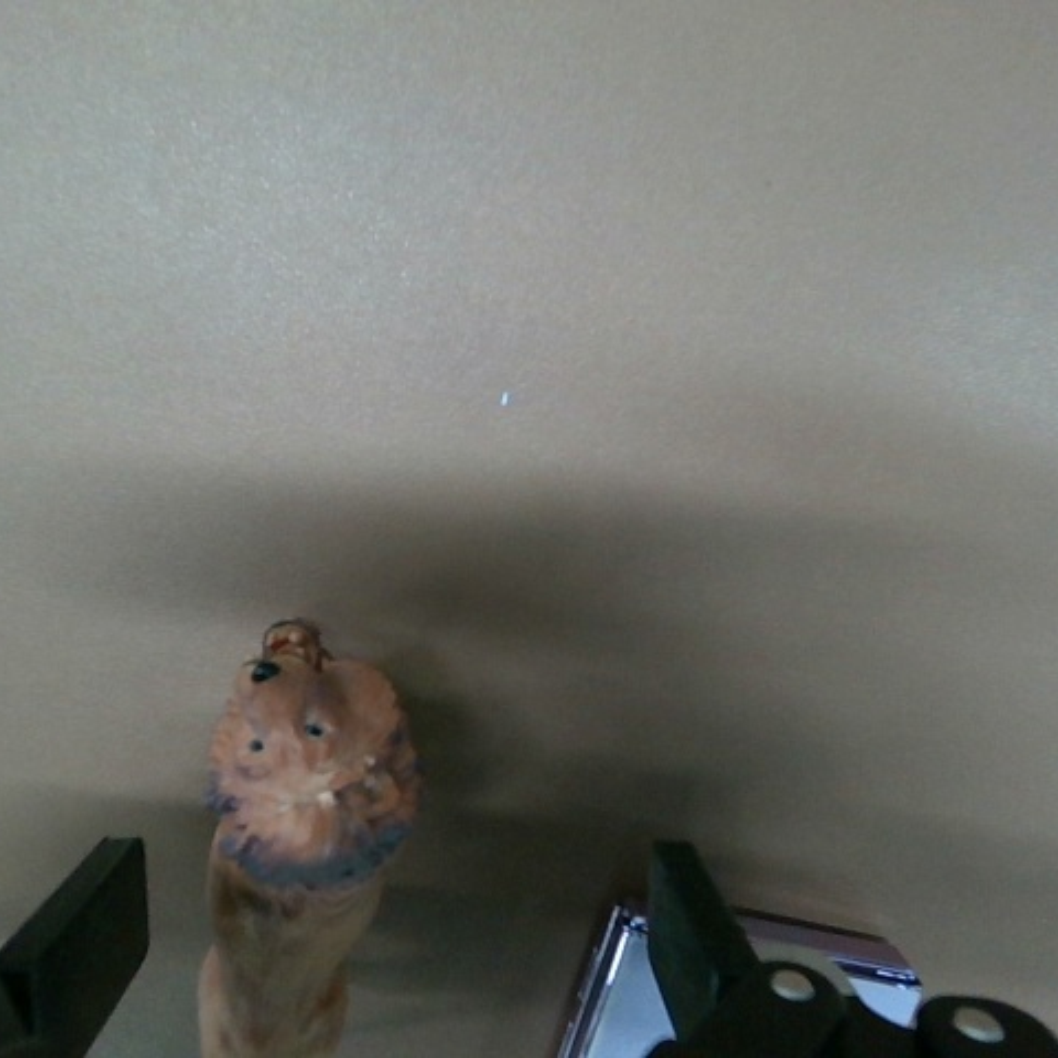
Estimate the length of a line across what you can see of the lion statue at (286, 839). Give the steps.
Actual span ≈ 2.7 cm
Endpoints: (214, 836), (401, 845)
Span in pixels = √((401 − 214)² + (845 − 836)²) = 187 px
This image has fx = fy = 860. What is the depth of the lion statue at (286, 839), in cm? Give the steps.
Depth = focal length × actual span / span in pixels = 860 × 2.7 / 187 = 12.4 cm
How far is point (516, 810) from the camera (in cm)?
19.5
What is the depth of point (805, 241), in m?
0.18
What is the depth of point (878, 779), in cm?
20.0
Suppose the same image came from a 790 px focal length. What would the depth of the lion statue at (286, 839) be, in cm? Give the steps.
Depth = focal length × actual span / span in pixels = 790 × 2.7 / 187 = 11.4 cm
